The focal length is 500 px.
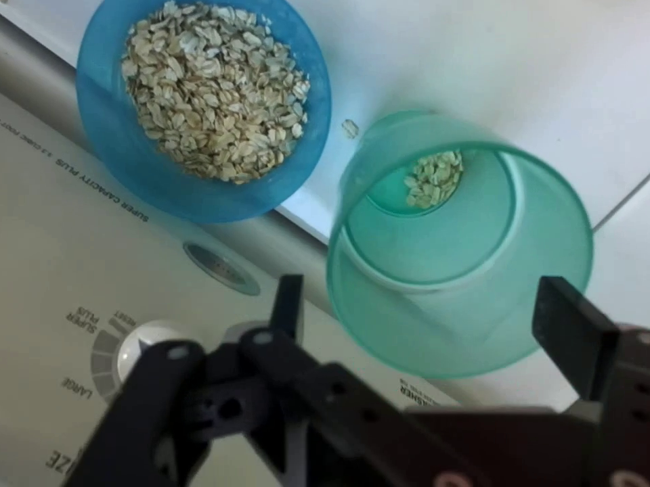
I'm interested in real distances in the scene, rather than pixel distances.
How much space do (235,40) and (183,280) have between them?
0.415 ft

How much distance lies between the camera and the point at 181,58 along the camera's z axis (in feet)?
0.839

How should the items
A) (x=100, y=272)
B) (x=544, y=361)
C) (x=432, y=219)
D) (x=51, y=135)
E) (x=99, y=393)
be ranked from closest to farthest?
(x=99, y=393) < (x=100, y=272) < (x=51, y=135) < (x=432, y=219) < (x=544, y=361)

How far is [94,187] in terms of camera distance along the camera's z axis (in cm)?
26.0

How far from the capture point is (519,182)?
26.5 centimetres

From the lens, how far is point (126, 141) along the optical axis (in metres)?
0.266

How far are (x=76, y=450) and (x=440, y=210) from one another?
0.223 m

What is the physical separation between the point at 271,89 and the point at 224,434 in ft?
0.635

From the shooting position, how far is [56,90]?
28.1 cm

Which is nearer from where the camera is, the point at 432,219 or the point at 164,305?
the point at 164,305

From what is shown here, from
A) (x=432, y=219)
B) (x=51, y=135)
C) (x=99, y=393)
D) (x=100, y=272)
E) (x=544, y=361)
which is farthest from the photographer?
(x=544, y=361)

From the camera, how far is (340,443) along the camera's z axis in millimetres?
82

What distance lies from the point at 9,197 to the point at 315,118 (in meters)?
0.153

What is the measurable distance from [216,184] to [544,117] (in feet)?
0.631

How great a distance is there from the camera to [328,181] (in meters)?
0.300

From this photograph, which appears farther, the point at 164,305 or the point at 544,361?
the point at 544,361

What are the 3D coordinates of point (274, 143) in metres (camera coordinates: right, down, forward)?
(-0.028, -0.055, 0.272)

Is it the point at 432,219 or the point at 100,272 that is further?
the point at 432,219

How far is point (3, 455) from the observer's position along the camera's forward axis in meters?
0.184

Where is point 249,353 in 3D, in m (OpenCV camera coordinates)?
(-0.017, 0.025, 0.113)

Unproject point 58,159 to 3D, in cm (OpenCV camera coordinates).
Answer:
(-13.7, -4.3, 25.6)

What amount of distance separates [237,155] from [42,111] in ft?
0.369

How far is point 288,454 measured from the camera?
101 mm
